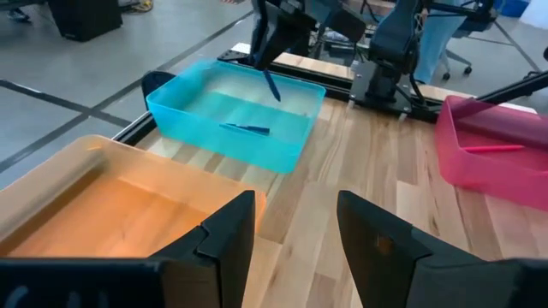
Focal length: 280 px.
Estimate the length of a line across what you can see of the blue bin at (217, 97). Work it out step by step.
Actual size ≈ 26.7 cm
Edges: (163, 86), (309, 132)
Apparent size = √((309 - 163)² + (132 - 86)²) = 153 px
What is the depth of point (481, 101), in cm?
52.5
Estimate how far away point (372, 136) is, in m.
0.517
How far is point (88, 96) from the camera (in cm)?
205.4
